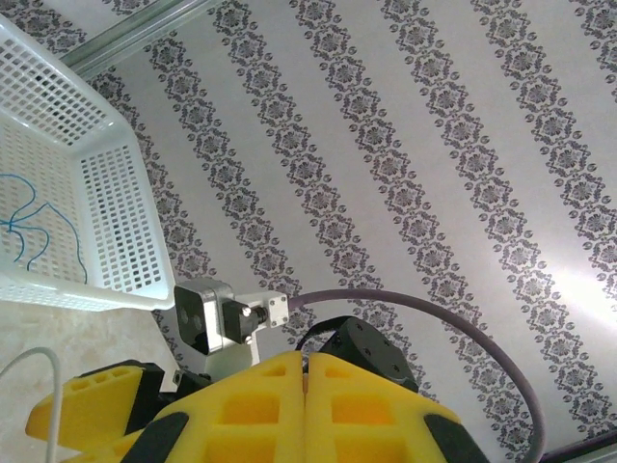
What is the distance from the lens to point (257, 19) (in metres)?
0.661

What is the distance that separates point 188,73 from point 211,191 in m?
0.216

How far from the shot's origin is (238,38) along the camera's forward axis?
0.667 meters

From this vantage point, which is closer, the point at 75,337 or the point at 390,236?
the point at 75,337

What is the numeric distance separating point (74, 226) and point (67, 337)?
173 millimetres

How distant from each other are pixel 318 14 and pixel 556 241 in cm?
56.5

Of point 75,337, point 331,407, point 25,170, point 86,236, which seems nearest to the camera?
point 331,407

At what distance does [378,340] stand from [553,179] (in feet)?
1.744

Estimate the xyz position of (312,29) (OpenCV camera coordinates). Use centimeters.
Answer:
(1.9, -35.6, 65.3)

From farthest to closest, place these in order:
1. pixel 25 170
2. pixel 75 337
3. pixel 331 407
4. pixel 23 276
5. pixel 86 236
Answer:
1. pixel 86 236
2. pixel 25 170
3. pixel 75 337
4. pixel 23 276
5. pixel 331 407

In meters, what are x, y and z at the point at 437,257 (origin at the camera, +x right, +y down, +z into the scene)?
(0.238, 0.039, 0.666)

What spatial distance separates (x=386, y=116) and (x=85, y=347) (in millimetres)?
572

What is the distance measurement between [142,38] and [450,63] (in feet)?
1.774

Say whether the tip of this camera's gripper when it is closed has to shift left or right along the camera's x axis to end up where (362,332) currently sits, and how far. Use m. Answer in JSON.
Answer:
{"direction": "right", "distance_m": 0.044}

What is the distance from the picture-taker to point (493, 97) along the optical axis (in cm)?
63.2

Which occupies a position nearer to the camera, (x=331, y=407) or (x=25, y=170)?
(x=331, y=407)

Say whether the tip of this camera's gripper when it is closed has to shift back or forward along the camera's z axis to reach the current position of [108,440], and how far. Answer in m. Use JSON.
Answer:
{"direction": "forward", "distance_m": 0.142}

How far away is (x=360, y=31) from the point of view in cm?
64.6

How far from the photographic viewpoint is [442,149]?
0.649 meters

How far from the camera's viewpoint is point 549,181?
635 mm

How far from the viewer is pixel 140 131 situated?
701 mm

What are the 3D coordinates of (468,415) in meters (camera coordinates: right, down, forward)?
(0.303, 0.330, 0.687)

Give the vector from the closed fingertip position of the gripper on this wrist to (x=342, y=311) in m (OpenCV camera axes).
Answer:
(0.073, 0.105, 0.597)

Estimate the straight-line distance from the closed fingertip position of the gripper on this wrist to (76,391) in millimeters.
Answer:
196

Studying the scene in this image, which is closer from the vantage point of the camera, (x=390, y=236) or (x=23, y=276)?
(x=23, y=276)

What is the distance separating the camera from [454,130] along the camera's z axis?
2.114 feet

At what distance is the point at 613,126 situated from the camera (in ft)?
2.017
